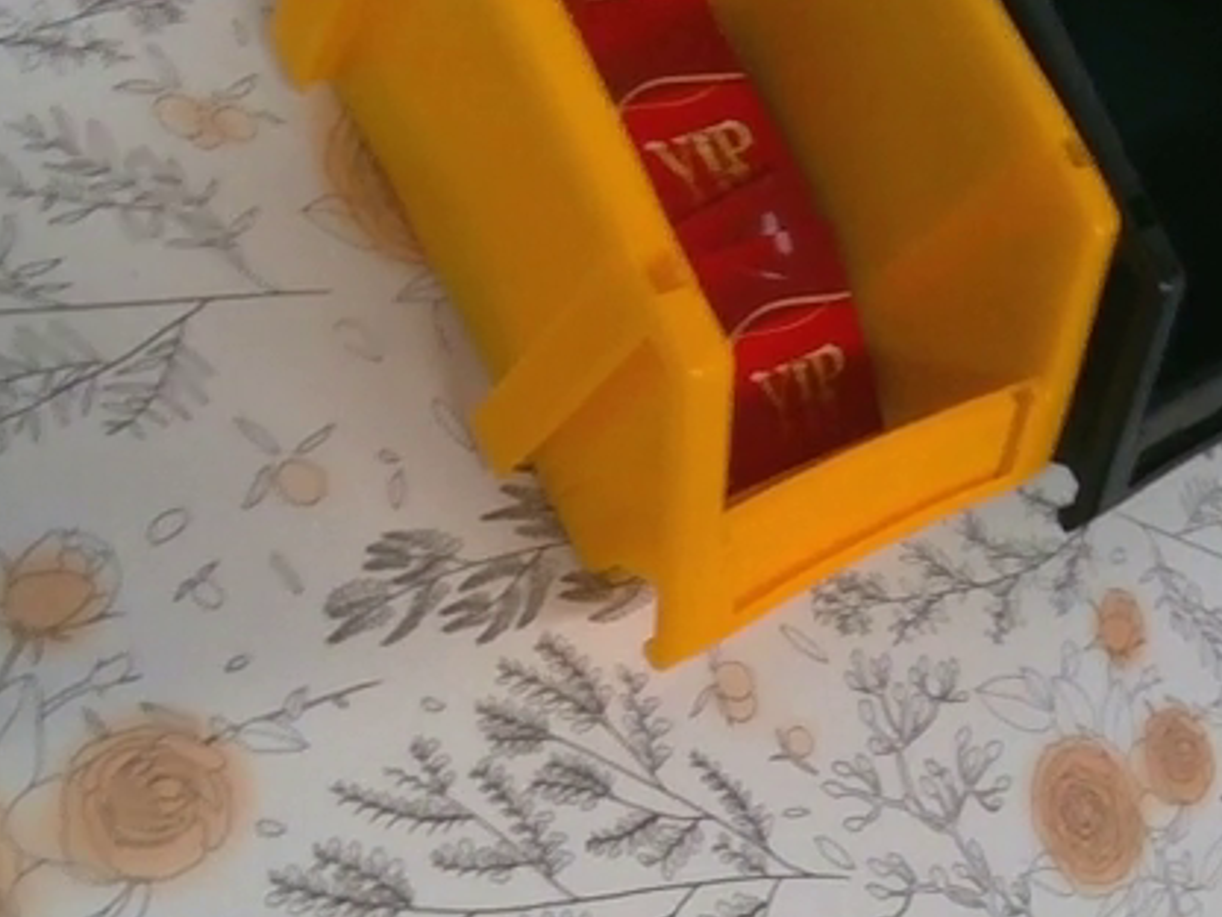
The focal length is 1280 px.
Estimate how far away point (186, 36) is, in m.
0.252
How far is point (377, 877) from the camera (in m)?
0.229
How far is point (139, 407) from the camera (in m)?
0.229
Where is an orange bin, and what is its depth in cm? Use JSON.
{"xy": [421, 19], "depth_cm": 22.4}
